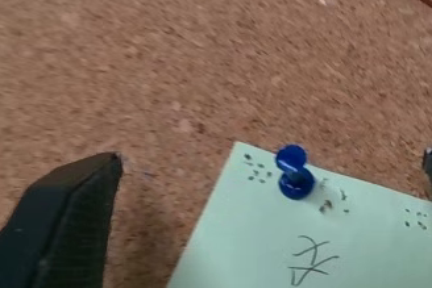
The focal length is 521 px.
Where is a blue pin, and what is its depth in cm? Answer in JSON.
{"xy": [294, 172], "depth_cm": 11.2}
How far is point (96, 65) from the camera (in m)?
0.14
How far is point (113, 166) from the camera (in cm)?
10.4
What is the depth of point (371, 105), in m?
0.13
